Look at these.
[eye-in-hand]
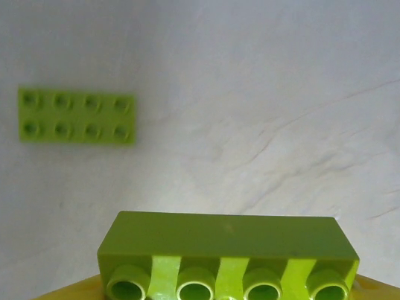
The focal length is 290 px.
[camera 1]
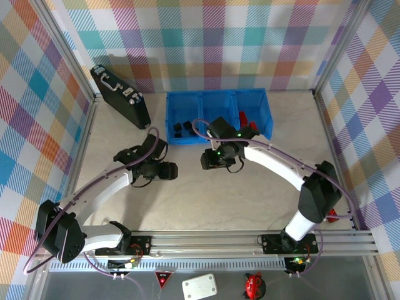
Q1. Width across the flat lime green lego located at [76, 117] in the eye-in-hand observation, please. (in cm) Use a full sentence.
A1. For the flat lime green lego located at [76, 117] in the eye-in-hand observation, the width is 3.0 centimetres.

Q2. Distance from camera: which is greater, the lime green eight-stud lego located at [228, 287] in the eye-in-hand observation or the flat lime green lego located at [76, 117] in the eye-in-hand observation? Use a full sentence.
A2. Of the lime green eight-stud lego located at [228, 287] in the eye-in-hand observation and the flat lime green lego located at [76, 117] in the eye-in-hand observation, the one sitting further away is the flat lime green lego.

